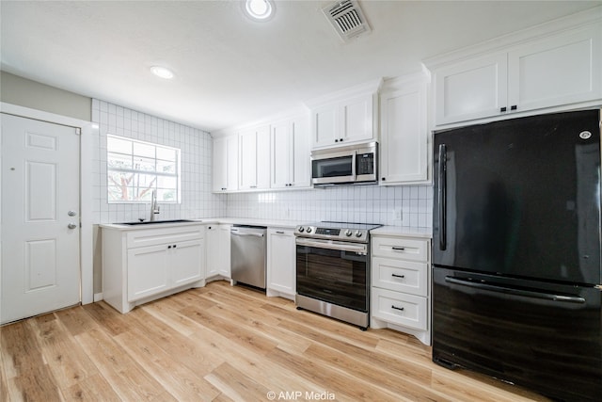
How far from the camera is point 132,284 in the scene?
2.53 metres

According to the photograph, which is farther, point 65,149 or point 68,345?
point 65,149

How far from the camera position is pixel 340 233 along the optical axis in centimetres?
232

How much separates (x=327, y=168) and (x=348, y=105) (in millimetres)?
734

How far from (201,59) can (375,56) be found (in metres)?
1.55

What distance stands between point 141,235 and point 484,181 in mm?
3351

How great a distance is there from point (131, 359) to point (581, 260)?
3.13m

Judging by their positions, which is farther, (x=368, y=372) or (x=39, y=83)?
(x=39, y=83)

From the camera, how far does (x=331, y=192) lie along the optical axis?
10.3 ft

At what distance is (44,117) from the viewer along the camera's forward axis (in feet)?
7.99

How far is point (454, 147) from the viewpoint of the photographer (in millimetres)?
1669

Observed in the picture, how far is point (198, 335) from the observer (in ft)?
6.83

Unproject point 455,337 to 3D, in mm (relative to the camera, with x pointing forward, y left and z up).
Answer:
(1646, -1135, -1000)

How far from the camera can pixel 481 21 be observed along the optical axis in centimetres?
159

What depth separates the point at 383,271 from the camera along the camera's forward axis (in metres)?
2.15

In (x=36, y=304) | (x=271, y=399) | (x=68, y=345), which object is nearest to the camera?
(x=271, y=399)

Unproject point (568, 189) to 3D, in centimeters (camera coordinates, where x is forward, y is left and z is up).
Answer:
(134, -159, 7)

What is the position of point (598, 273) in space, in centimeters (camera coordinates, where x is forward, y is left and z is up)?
(127, -169, -41)

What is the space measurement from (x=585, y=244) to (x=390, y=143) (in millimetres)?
1539

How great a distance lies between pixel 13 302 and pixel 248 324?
2349 millimetres

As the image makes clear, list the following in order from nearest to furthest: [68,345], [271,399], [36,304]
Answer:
[271,399]
[68,345]
[36,304]

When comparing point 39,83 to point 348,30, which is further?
point 39,83

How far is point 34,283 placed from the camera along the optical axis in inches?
93.4
